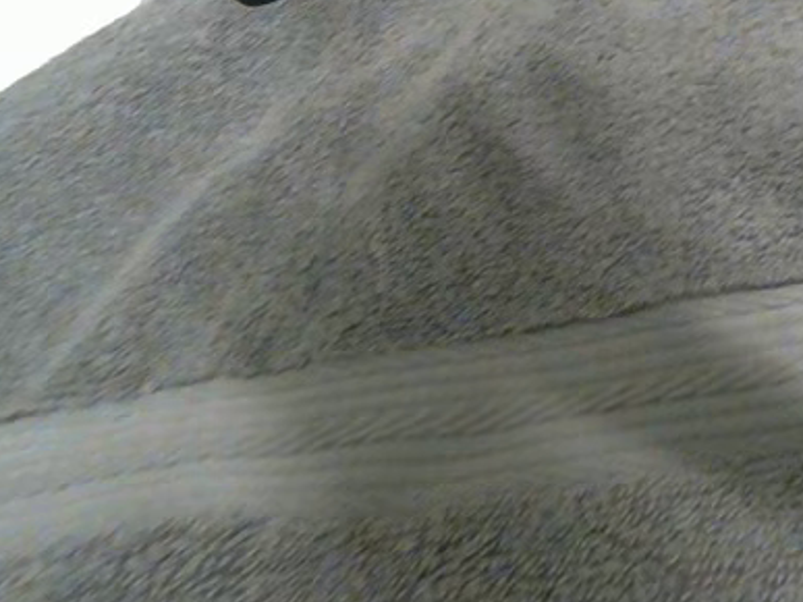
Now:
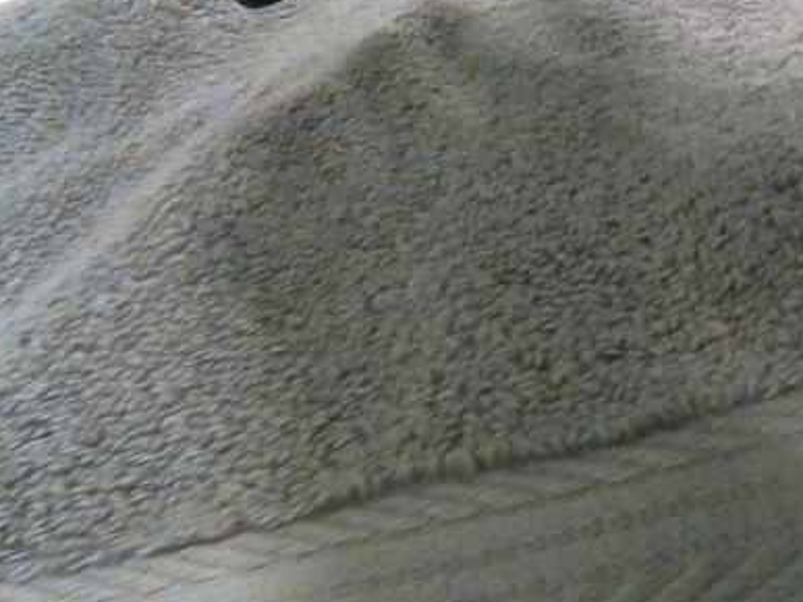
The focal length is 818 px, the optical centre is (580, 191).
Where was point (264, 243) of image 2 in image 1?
[522, 152]
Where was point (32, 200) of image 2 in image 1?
[318, 109]
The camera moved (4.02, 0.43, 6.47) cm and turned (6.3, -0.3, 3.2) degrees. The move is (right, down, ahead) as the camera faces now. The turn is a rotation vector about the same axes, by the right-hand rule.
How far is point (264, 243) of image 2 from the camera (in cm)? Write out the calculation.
Match in image 1: (522, 152)
Lens distortion: small
Without the rotation = (522, 152) rotated by (-6.3, 0.3, -3.2) degrees = (527, 245)
Parallax in x = 527 - 264 = 263 px
Pixels from centre = 527 - 580 = -53 px
Depth = (focal length * move right - pixels from centre * move ahead) / parallax = (818 * 4.02 - (-53) * 6.47) / 263 = (3288.36 - (-342.91)) / 263 = 3631.27 / 263 = 13.8 cm
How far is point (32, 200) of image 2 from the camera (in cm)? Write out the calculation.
Match in image 1: (318, 109)
Lens distortion: small
Without the rotation = (318, 109) rotated by (-6.3, 0.3, -3.2) degrees = (322, 214)
Parallax in x = 322 - 32 = 290 px
Pixels from centre = 322 - 580 = -258 px
Depth = (focal length * move right - pixels from centre * move ahead) / parallax = (818 * 4.02 - (-258) * 6.47) / 290 = (3288.36 - (-1669.26)) / 290 = 4957.62 / 290 = 17.1 cm
